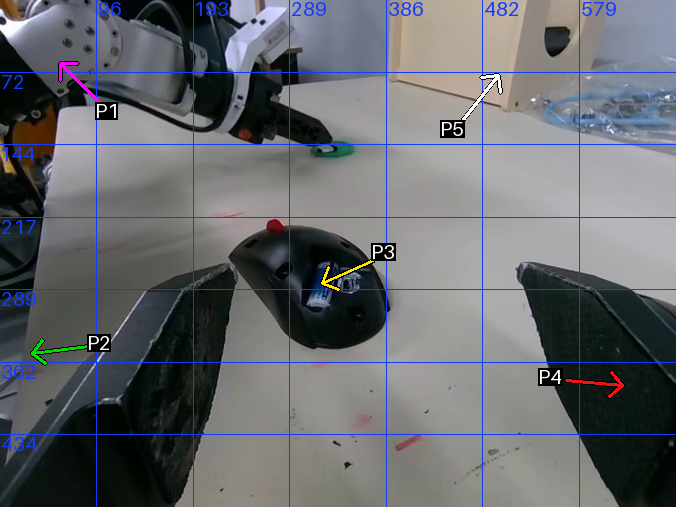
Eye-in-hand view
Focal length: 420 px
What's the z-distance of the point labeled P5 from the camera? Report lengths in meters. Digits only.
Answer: 0.584
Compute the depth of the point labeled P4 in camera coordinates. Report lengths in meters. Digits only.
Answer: 0.066
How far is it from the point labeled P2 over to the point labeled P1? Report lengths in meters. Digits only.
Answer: 0.197
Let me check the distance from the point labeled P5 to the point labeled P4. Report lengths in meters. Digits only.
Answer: 0.610
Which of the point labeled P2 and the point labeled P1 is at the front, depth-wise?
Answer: point labeled P2
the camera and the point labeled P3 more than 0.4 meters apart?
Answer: nope
